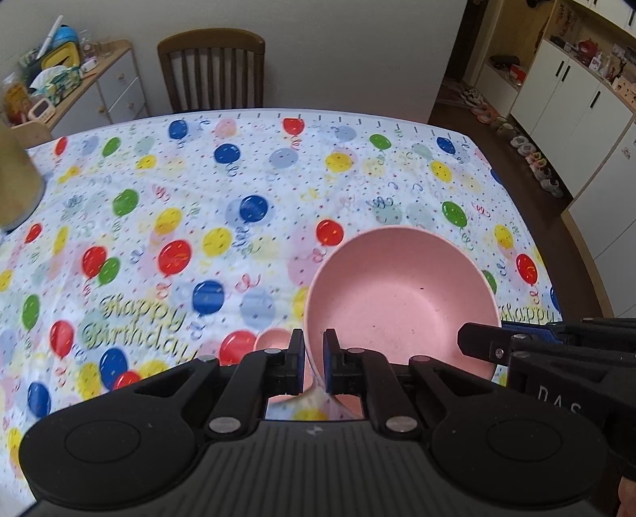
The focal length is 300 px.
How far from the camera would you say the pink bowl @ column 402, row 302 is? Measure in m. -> around 0.179 metres
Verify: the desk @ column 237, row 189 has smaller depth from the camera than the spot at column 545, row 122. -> yes
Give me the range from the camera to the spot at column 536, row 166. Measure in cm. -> around 172.8 centimetres
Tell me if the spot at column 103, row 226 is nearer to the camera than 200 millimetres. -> no
